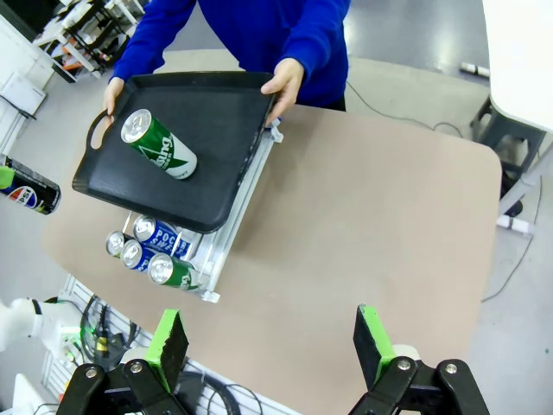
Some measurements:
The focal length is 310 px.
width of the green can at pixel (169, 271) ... 5 centimetres
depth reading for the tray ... 52 centimetres
